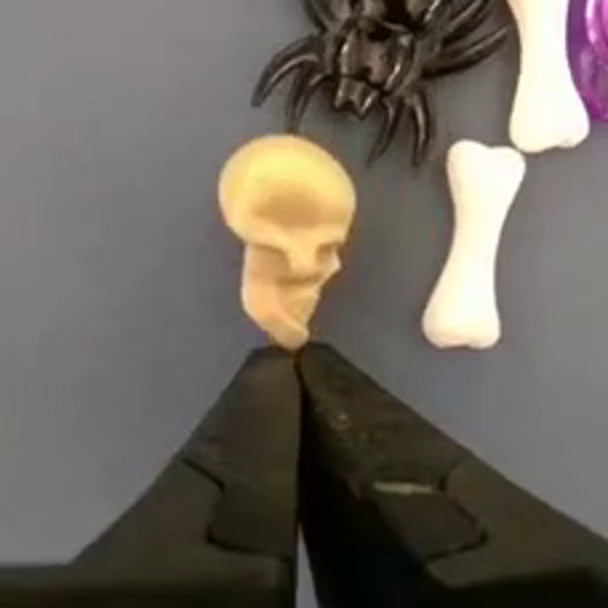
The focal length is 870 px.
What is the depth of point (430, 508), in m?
0.07
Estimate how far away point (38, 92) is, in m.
0.11
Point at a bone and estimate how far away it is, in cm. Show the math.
Location: (484, 166)
Endpoints: (458, 347), (488, 147)
Apparent span = √((488 - 458)² + (347 - 147)²) = 202 px
Actual span ≈ 2.4 cm
Distance = focal length · actual span / apparent span = 870 · 2.4 / 202 = 10.3 cm
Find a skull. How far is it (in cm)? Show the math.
Location: (289, 190)
Endpoints: (286, 137), (286, 348)
Apparent span = 348 - 137 = 211 px
Actual span ≈ 2.5 cm
Distance = focal length · actual span / apparent span = 870 · 2.5 / 211 = 10.3 cm
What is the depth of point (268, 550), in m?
0.06
